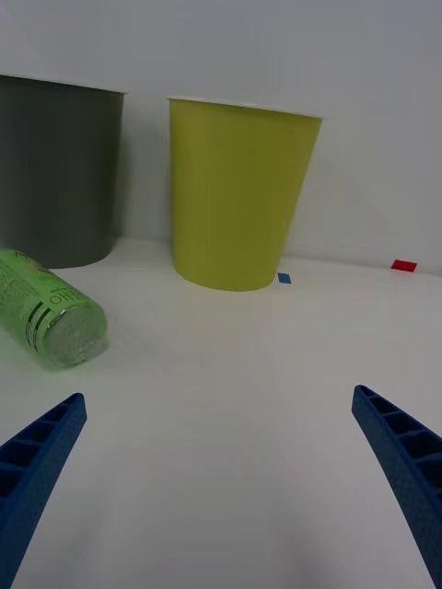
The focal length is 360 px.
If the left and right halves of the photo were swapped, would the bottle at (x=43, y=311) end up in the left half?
no
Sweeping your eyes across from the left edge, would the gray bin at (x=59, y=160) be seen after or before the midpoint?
before
